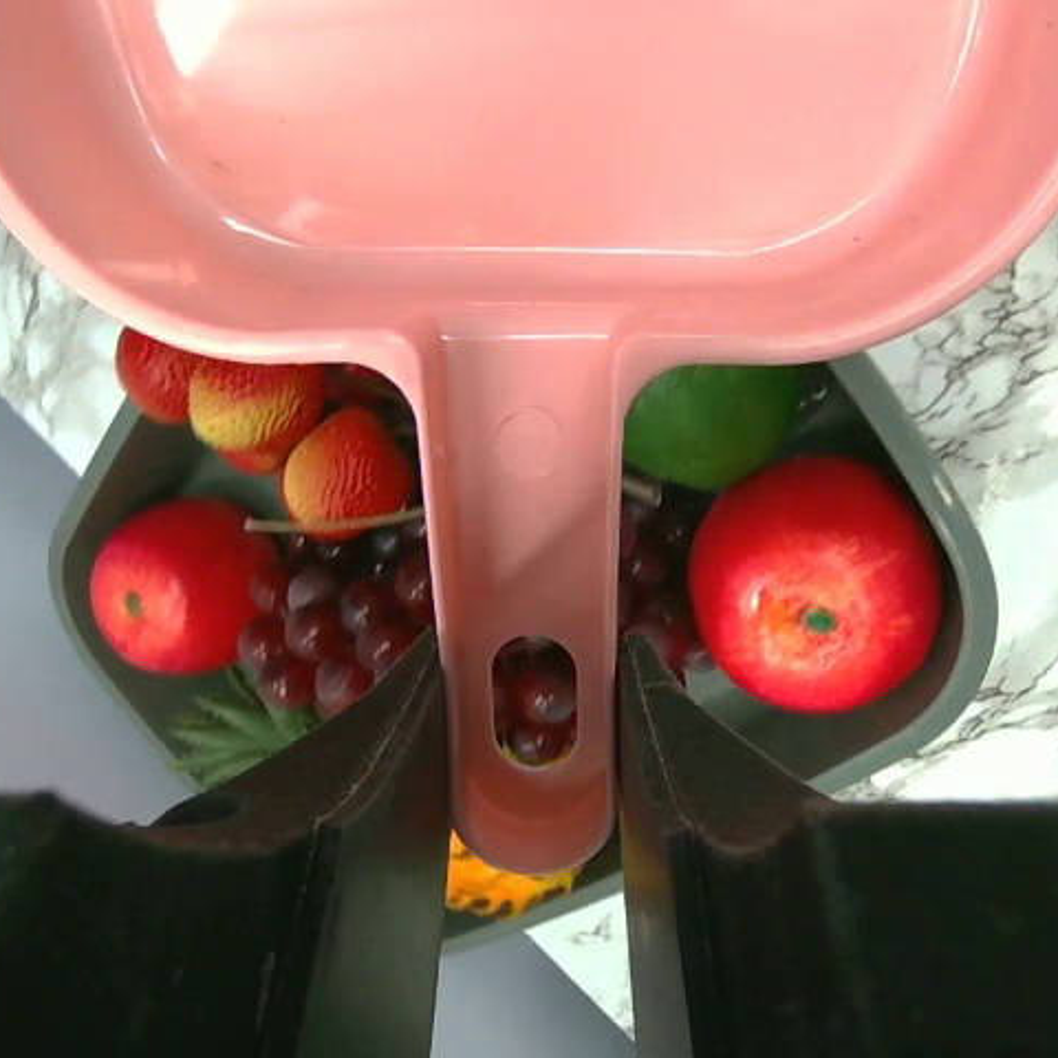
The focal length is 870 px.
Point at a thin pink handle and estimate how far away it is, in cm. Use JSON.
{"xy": [519, 413], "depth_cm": 11.2}
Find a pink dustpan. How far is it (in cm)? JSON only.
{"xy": [523, 208], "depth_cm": 12.7}
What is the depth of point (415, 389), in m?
0.107
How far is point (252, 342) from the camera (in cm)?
10.7
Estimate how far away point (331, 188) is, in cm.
12.7
